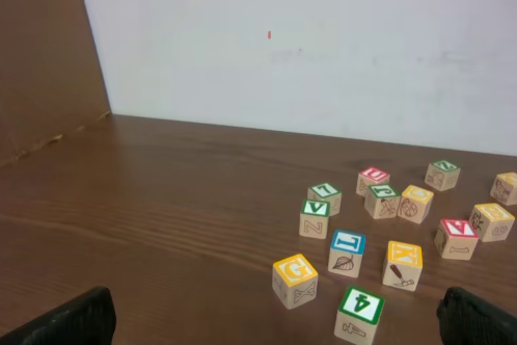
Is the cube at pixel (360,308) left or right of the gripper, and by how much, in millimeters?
It's 67 millimeters to the right.
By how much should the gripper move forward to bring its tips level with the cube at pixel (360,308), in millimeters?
The cube at pixel (360,308) is 121 millimeters ahead.
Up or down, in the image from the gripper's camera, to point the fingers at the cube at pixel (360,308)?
It's down.
